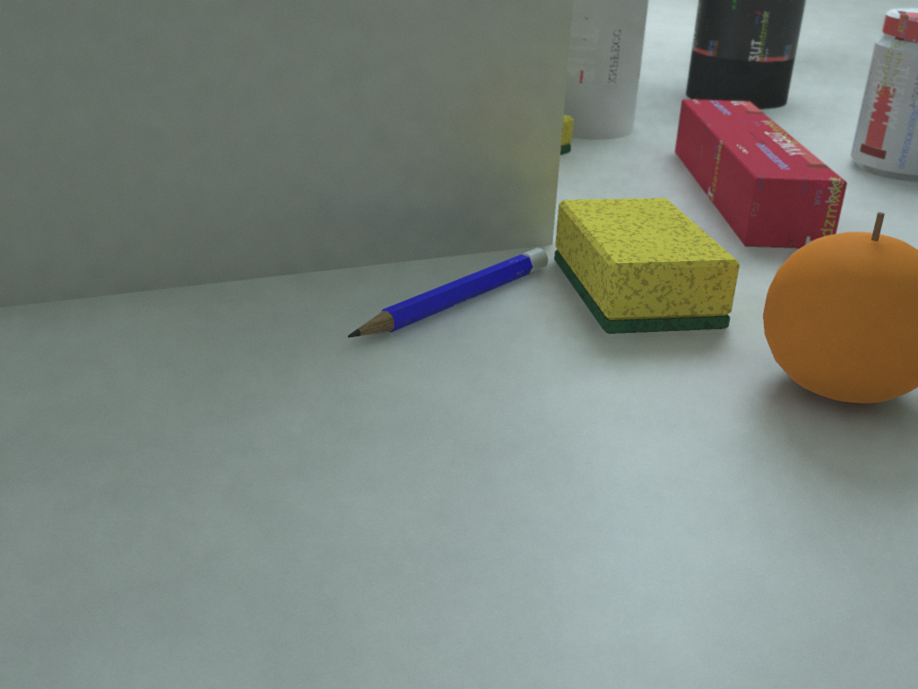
Find the distance between the box near (758,174) and the camera. Report lengths in centimetres.
=> That's 51.5 cm.
What's the depth of the pencil near (453,293) in this frame, in centimetres?
=> 43.5 cm.
Can you tell how far the sponge near (644,266) is from the camera, in centimetres?
=> The depth is 41.0 cm.
Looking at this photo, what's the depth of the surface at (429,37), in centimetres?
=> Estimated at 44.4 cm.
Looking at this photo, what's the depth of the surface at (729,276), in centimetres?
=> About 41.8 cm from the camera.
How far is the box near (758,174) away from the surface at (552,458), in centimetres?
=> Just about 25.7 cm.
Can you tell me which is farther away, the surface at (552,458) or the surface at (909,231)?
=> Farther: the surface at (909,231)
Distance from camera: which is greater, the surface at (648,68) or the surface at (403,270)?
=> That would be the surface at (648,68).
